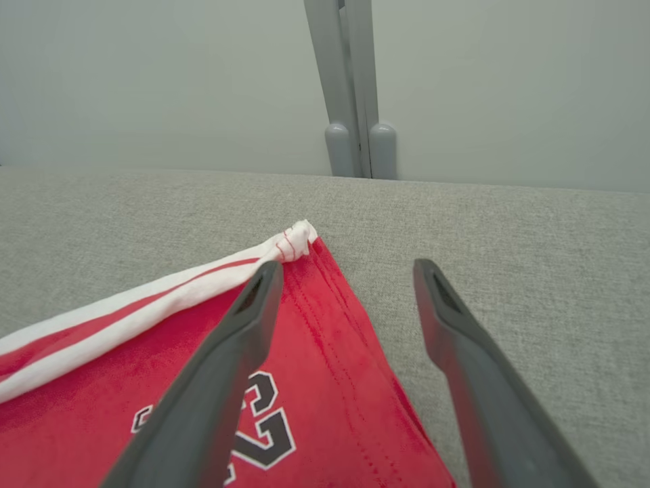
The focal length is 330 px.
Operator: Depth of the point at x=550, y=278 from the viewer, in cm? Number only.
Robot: 17.2
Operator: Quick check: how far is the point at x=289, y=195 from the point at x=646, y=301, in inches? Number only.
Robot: 8.7
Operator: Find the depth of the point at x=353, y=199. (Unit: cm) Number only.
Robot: 24.0
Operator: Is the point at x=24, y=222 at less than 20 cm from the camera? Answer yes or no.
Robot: No.
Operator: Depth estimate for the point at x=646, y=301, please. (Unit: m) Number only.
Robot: 0.154
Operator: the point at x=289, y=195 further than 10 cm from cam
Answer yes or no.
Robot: Yes.
